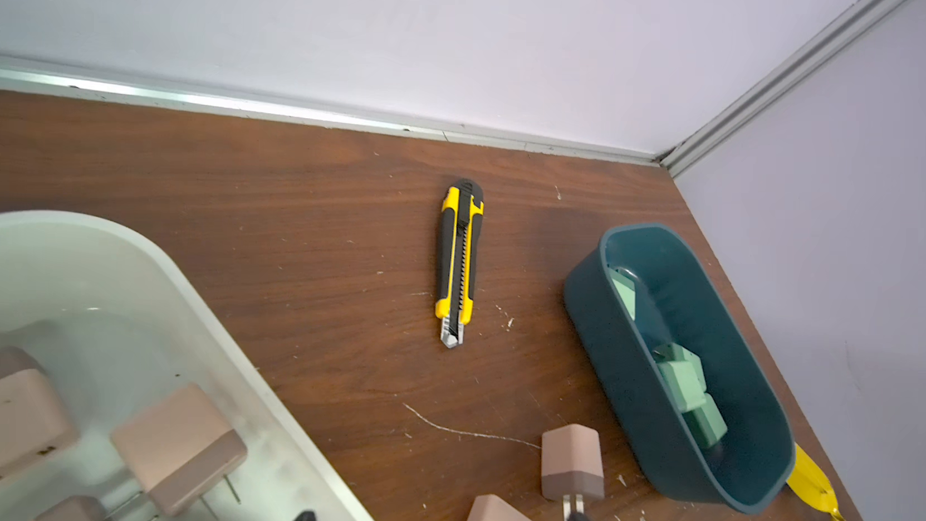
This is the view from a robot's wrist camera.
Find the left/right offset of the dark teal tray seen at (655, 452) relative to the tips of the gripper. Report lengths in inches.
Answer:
7.2 right
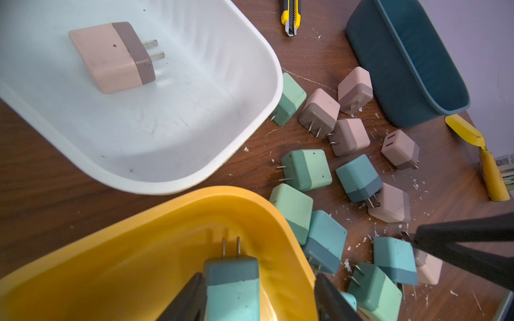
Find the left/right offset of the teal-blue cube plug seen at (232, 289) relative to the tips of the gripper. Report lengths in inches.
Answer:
0.7 left
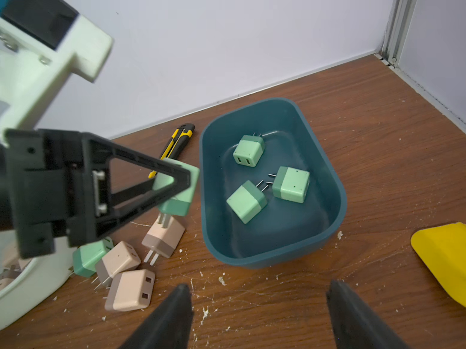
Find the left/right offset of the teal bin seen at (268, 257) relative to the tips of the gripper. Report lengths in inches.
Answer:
0.5 right
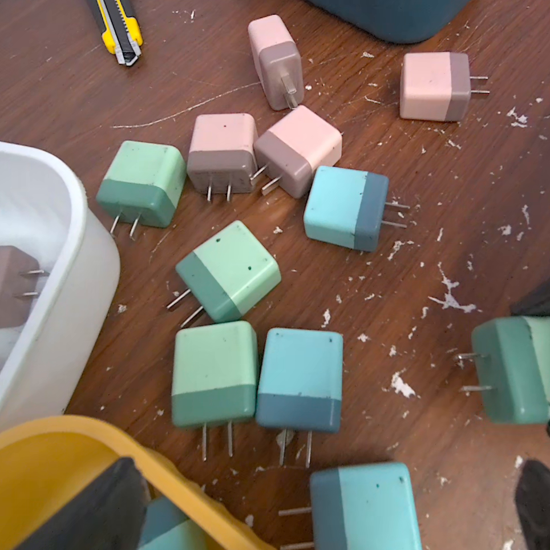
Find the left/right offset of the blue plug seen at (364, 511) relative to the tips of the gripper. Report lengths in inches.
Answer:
0.7 right
